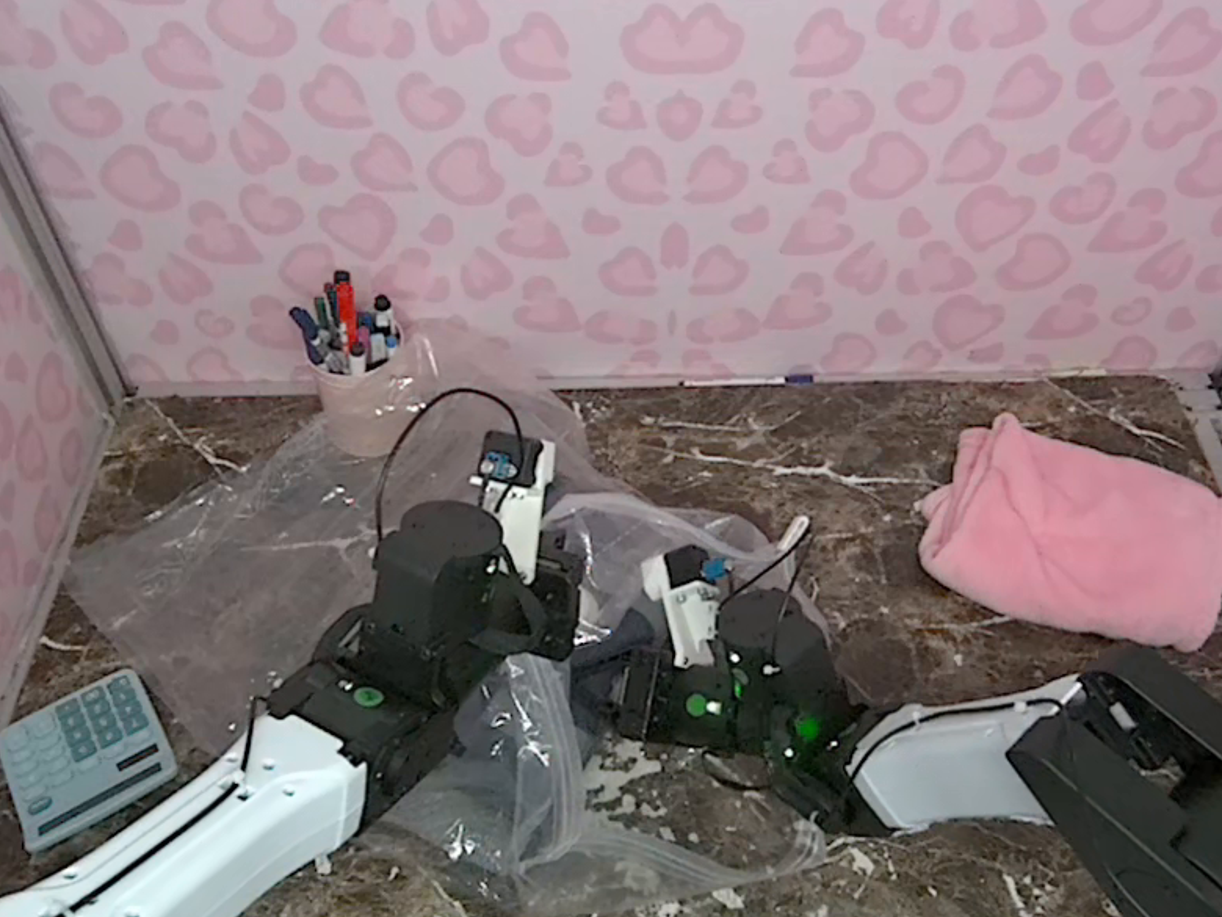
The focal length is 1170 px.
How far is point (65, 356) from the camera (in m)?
1.193
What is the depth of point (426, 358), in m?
1.201
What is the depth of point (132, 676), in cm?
100.9
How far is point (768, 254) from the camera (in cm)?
115.0
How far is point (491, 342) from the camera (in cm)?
121.9
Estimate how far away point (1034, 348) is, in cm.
125.2
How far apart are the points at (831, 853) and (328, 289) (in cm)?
66.6
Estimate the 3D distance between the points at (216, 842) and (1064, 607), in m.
0.759
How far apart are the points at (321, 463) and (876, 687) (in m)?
0.535
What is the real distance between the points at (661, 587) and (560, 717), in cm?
13.7
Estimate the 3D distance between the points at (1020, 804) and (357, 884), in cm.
52.5
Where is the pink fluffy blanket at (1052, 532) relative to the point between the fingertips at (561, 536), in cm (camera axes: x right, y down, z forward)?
43.4, 0.6, 22.1
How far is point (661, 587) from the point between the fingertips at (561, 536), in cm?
9.2
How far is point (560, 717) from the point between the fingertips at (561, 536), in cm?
12.9
